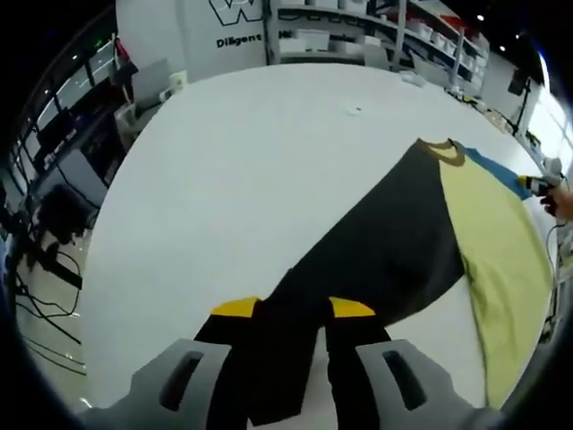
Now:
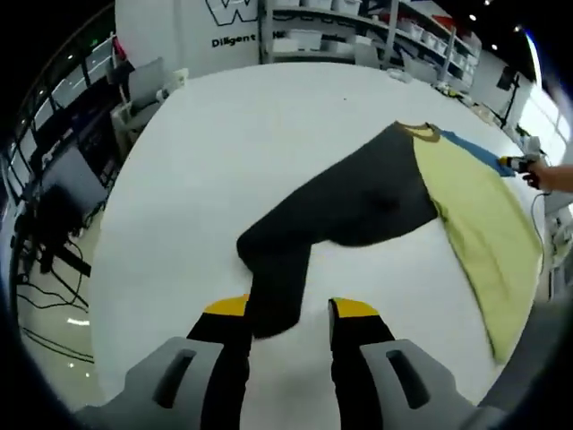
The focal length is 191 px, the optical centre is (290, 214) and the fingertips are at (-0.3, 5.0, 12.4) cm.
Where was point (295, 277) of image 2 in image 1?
[302, 358]
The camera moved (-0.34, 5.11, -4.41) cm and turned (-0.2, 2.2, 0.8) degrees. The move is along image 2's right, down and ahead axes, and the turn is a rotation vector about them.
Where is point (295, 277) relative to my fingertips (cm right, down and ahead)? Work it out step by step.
Match in image 1: (302, 358)
Lens distortion: too large to triangulate
Depth ≈ 14.1 cm
Right of the camera ≈ 0.5 cm
Down from the camera ≈ 4.8 cm
From the fingertips = (right, down, depth) - fingertips = (0.5, 4.8, 14.1) - (-0.3, 5.0, 12.4) = (0.8, -0.2, 1.7) cm
Between the fingers? no
